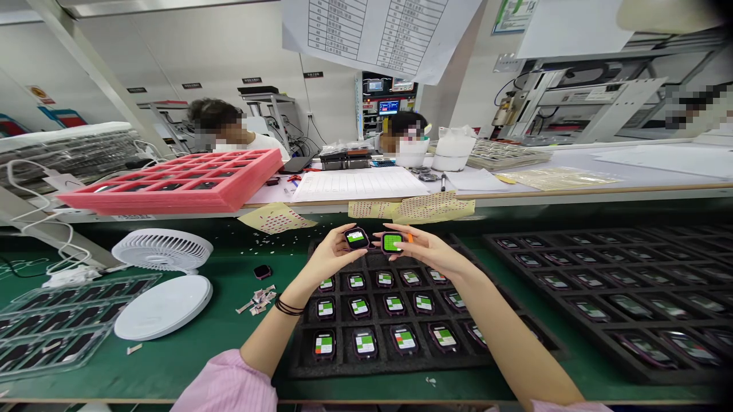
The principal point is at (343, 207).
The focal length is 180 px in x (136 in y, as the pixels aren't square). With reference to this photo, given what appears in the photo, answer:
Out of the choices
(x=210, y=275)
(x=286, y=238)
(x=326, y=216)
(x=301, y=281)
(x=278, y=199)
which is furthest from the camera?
(x=326, y=216)

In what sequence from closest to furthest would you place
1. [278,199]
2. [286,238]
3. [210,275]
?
[278,199] < [210,275] < [286,238]

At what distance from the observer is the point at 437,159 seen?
0.530m

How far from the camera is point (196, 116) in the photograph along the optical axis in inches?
34.04

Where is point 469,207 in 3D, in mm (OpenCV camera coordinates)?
(286, 1, 414)

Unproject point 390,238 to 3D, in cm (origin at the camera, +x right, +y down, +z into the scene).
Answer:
(8.1, 7.1, 31.2)

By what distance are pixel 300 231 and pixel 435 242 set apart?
1.660 feet

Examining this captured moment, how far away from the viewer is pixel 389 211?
0.423 meters

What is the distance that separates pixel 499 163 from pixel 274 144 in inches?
45.65

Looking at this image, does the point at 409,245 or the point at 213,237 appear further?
the point at 213,237

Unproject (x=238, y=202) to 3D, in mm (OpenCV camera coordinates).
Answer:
(-227, -13, 398)

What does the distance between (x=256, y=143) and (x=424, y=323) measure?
1317 millimetres

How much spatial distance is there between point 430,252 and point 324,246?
160mm

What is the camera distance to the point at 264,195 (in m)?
0.447

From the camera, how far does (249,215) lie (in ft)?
1.436

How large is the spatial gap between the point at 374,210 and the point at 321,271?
0.725ft

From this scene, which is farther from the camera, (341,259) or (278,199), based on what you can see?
(278,199)

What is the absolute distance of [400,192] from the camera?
405 millimetres

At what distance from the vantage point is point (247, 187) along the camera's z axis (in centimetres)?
42.0

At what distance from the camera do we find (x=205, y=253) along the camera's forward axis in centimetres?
44.0

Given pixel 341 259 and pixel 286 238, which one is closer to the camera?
pixel 341 259

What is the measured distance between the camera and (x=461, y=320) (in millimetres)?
337

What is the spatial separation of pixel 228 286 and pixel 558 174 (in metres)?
0.927
